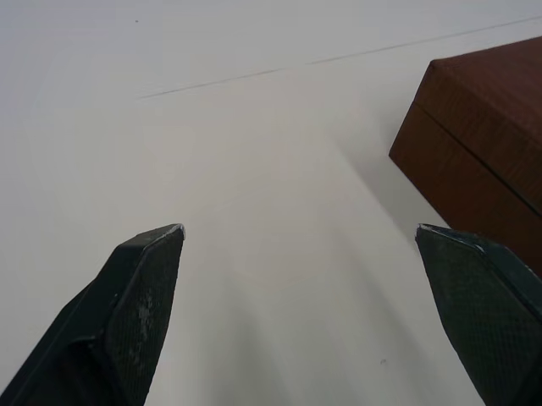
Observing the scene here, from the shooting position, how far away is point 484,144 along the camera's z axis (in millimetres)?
184

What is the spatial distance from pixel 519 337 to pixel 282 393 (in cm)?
12.4

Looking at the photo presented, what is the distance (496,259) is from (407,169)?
0.612 ft

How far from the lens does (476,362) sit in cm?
7.2

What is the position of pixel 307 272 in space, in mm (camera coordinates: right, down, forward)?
(21, 41, 197)

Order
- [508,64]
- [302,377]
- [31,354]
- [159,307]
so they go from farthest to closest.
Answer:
[508,64] > [302,377] > [159,307] > [31,354]

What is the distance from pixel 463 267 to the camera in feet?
0.252

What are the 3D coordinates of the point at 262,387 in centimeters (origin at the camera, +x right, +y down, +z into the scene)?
(-0.5, 8.8, 15.8)

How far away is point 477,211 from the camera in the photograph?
7.89 inches

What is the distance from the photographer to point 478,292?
7.1 centimetres

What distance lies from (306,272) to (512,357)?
0.453 ft

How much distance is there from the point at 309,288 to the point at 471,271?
0.408 feet

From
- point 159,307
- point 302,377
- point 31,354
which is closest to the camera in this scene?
point 31,354

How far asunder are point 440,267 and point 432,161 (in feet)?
0.511

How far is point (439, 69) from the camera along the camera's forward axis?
19.7 cm

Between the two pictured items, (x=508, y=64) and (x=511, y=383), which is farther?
(x=508, y=64)

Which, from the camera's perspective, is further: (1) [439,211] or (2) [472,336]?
(1) [439,211]

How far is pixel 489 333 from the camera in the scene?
6.8 cm

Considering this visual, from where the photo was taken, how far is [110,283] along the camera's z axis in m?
0.063

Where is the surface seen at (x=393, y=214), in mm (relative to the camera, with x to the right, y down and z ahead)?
(83, 7, 231)

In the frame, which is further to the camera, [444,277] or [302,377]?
[302,377]

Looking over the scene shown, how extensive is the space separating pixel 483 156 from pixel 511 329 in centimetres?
15.3

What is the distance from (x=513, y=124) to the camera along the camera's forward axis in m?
0.167
